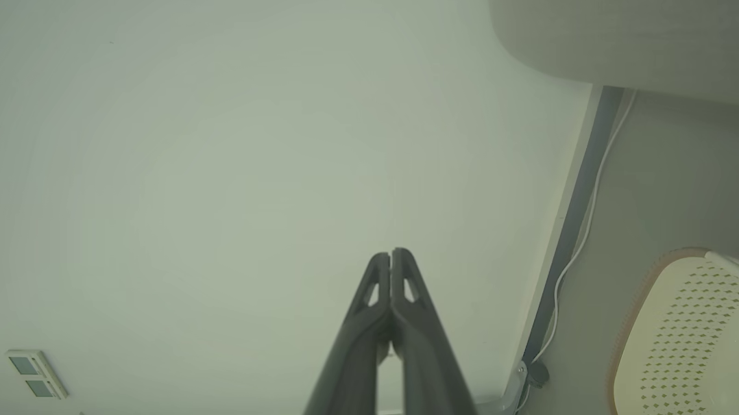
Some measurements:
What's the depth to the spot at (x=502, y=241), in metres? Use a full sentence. Seen from the camera, the spot at (x=502, y=241) lies at a depth of 0.772 m.
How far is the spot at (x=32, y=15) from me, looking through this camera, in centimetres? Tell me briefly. The spot at (x=32, y=15) is at a depth of 52.5 cm.
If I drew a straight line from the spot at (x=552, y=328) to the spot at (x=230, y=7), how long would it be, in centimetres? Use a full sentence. The actual distance between the spot at (x=552, y=328) and the spot at (x=230, y=7) is close to 100.9 cm.
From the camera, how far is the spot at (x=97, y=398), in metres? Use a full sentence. The spot at (x=97, y=398) has a depth from the camera of 0.876 m.
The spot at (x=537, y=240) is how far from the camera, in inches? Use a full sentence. The distance between the lens and the spot at (x=537, y=240) is 30.6 in.
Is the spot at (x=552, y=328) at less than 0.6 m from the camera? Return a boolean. False
